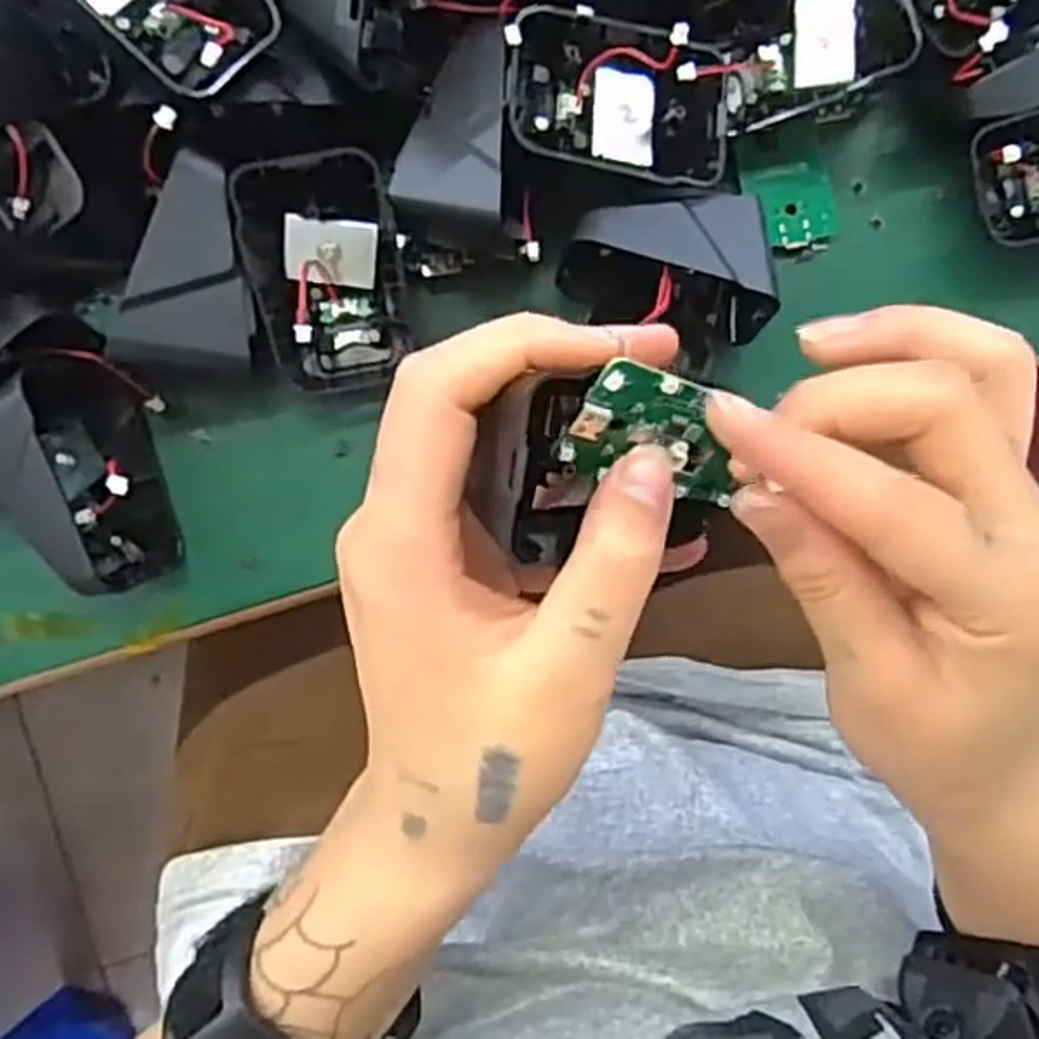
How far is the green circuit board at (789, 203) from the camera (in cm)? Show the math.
Endpoints: (743, 189), (833, 190)
Physical span ≈ 3.1 cm
Span in the image = √((833 - 743)² + (190 - 189)²) = 90 px
Focal length ≈ 990 px
Distance = focal length · physical span / span in the image = 990 · 3.1 / 90 = 34.1 cm
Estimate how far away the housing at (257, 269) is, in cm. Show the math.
Endpoints: (107, 327), (408, 327)
Physical span ≈ 9.3 cm
Span in the image = 408 - 107 = 301 px
Distance = focal length · physical span / span in the image = 990 · 9.3 / 301 = 30.6 cm
